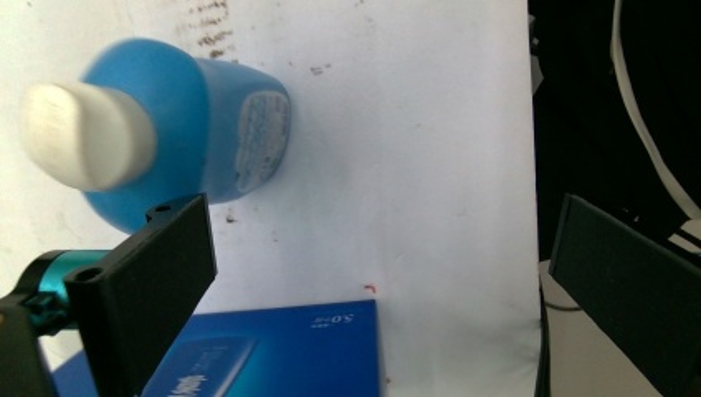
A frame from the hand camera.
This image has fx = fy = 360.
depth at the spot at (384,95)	28.3 cm
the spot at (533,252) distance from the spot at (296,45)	25.8 cm
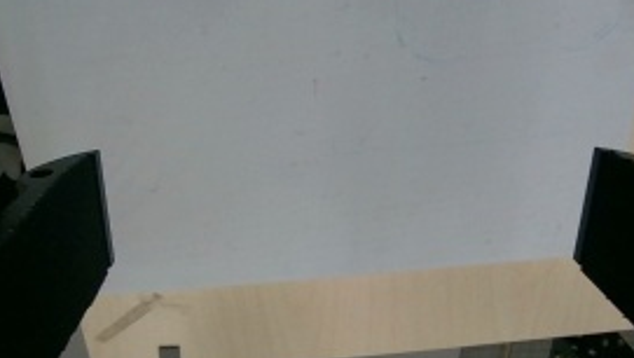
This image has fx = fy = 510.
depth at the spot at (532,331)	55.5 cm
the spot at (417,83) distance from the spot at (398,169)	7.6 cm
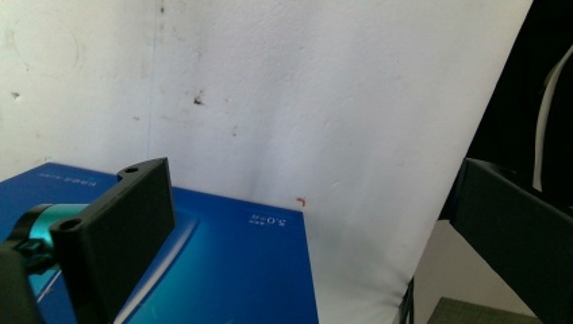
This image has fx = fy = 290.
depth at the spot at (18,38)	23.8 cm
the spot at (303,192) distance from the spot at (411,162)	10.9 cm
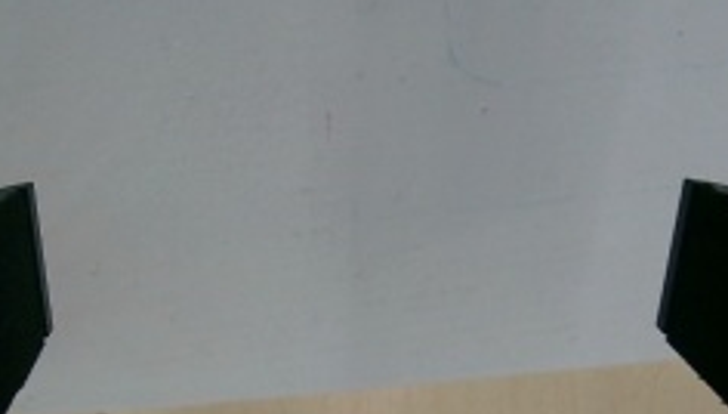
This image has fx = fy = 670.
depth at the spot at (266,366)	42.4 cm
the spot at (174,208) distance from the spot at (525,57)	20.6 cm
